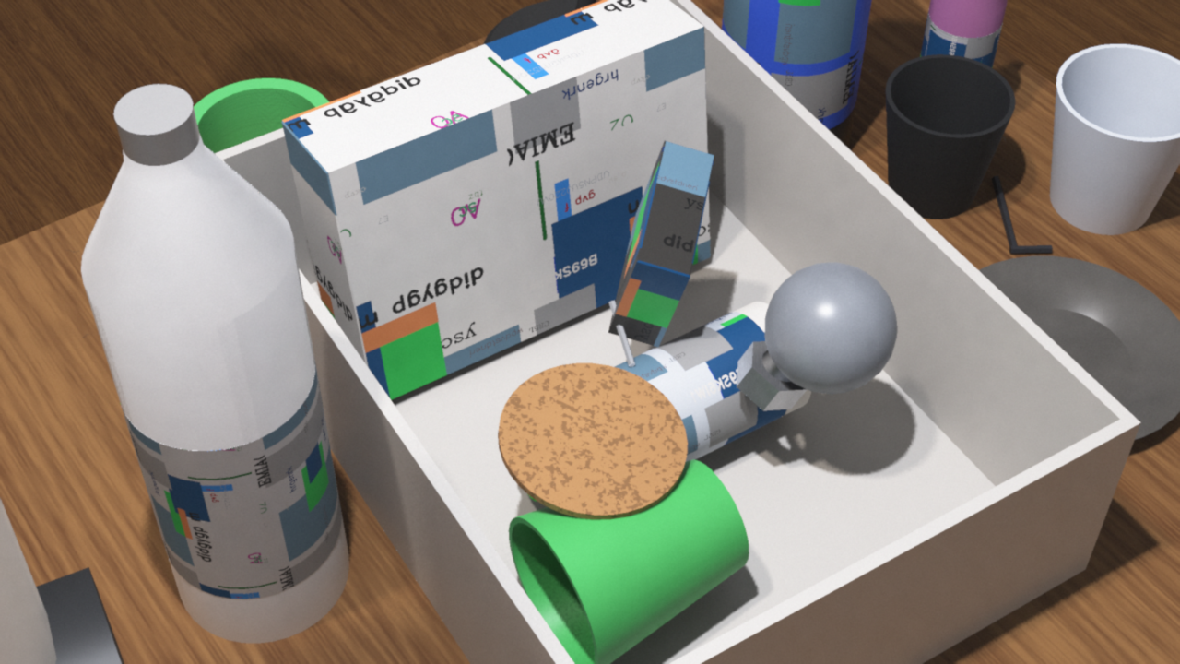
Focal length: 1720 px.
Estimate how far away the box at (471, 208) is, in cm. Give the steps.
Real span: about 23.2 cm
Edges: (315, 267), (706, 121)
Span in the image = sqrt((706 - 315)^2 + (267 - 121)^2) = 417 px
Distance from the camera = focal length * real span / span in the image = 1720 * 23.2 / 417 = 95.7 cm
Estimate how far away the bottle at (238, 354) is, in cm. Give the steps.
Real span: about 8.5 cm
Edges: (117, 392), (309, 333)
Span in the image = sqrt((309 - 117)^2 + (392 - 333)^2) = 201 px
Distance from the camera = focal length * real span / span in the image = 1720 * 8.5 / 201 = 72.7 cm
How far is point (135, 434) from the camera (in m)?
0.764
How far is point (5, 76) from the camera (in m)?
2.195
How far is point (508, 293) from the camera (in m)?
0.960
